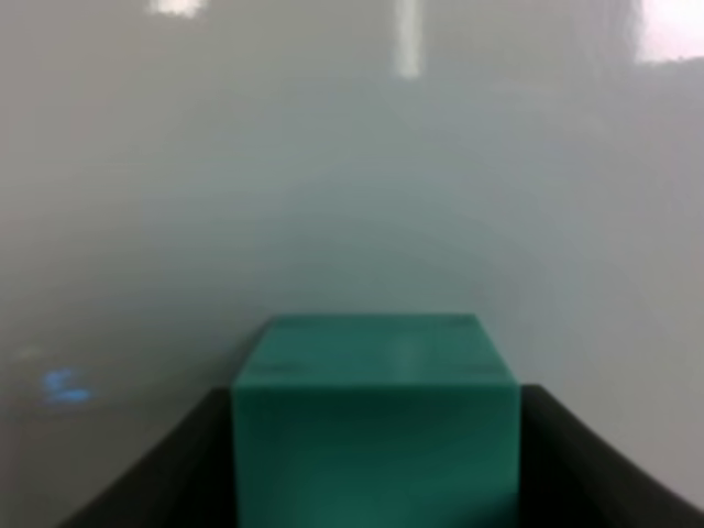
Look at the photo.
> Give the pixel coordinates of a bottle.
not found
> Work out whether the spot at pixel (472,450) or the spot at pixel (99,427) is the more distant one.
the spot at pixel (99,427)
